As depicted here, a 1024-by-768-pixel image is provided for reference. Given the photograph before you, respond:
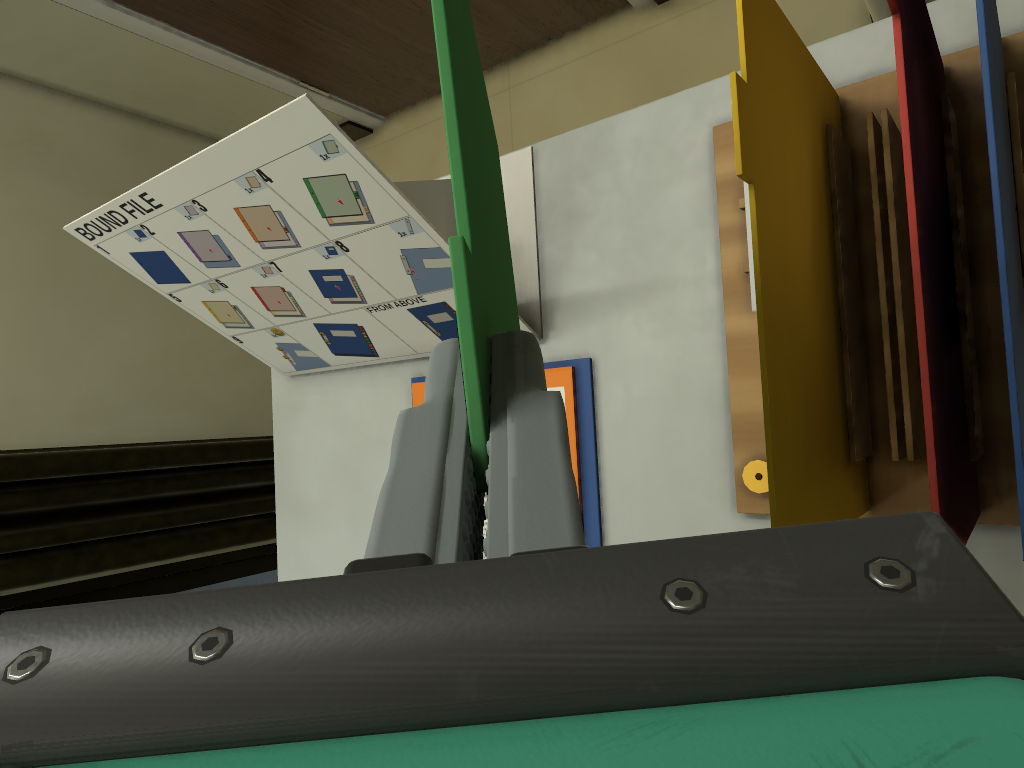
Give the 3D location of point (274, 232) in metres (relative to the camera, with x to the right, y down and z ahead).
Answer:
(-0.214, -0.137, 0.614)

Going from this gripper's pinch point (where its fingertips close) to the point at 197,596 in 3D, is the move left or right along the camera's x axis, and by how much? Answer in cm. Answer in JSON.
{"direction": "left", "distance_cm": 3.1}

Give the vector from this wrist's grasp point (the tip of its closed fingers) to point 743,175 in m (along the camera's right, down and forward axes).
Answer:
(0.110, -0.091, 0.144)

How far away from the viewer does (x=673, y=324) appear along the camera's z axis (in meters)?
0.579

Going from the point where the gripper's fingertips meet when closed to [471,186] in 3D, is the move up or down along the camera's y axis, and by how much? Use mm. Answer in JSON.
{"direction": "up", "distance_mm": 43}

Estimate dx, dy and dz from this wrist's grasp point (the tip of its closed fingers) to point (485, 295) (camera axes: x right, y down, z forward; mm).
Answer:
(-1, -18, -4)

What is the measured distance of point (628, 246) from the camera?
0.606m

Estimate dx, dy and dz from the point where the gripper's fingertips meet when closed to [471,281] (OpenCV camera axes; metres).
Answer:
(-0.002, -0.017, -0.033)

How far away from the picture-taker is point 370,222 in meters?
0.563

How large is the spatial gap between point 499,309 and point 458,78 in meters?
0.067

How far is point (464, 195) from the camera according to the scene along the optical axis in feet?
0.476

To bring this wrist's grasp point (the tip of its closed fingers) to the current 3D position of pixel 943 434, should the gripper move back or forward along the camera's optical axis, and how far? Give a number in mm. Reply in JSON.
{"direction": "forward", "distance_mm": 137}

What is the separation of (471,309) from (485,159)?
122 millimetres

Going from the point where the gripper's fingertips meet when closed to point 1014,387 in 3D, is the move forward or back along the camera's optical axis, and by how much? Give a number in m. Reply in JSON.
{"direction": "forward", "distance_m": 0.087}

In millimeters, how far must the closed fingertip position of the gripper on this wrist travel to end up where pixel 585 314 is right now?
477

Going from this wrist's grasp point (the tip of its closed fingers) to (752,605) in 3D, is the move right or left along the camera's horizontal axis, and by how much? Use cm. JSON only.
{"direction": "right", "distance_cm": 2.9}

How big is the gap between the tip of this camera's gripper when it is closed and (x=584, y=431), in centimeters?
46.8

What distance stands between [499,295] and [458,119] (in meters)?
0.073

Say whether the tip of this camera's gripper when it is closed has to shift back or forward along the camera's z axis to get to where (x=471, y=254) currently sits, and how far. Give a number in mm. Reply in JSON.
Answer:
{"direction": "back", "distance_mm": 26}

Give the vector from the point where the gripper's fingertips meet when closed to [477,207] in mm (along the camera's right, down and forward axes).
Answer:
(-3, -41, 5)
